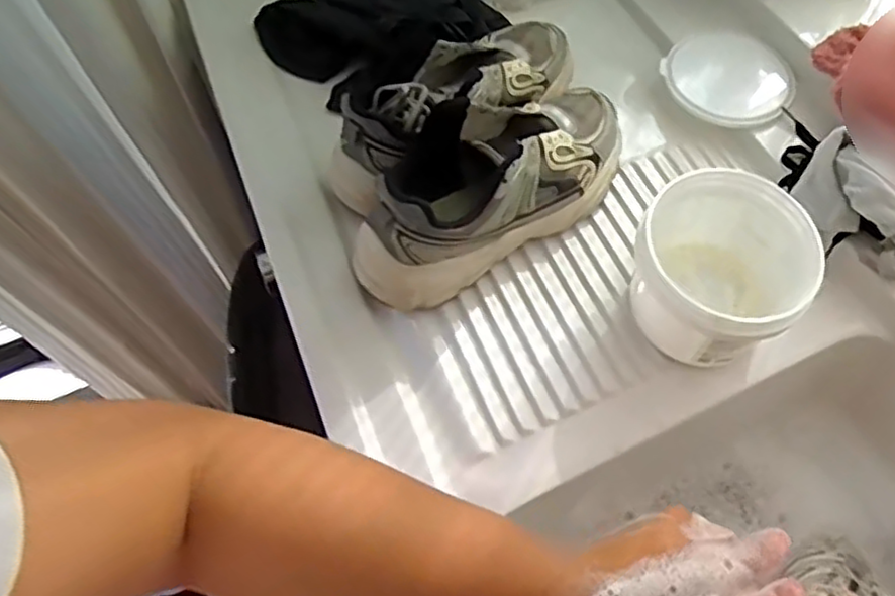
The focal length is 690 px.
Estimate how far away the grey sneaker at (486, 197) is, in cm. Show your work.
Opposite edges: (351, 269), (615, 108)
Actual span parallel to the image plane ≈ 23.9 cm
Apparent span = √((615 - 351)² + (269 - 108)²) = 309 px
Depth = focal length × actual span / apparent span = 690 × 23.9 / 309 = 53.4 cm
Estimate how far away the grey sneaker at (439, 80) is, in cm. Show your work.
Opposite edges: (327, 181), (564, 33)
Actual span parallel to the image plane ≈ 23.4 cm
Apparent span = √((564 - 327)² + (181 - 33)²) = 279 px
Depth = focal length × actual span / apparent span = 690 × 23.4 / 279 = 57.9 cm
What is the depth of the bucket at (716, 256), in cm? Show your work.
Opposite edges: (725, 168), (725, 364)
Actual span parallel to the image plane ≈ 14.0 cm
Apparent span = 364 - 168 = 196 px
Depth = focal length × actual span / apparent span = 690 × 14.0 / 196 = 49.3 cm
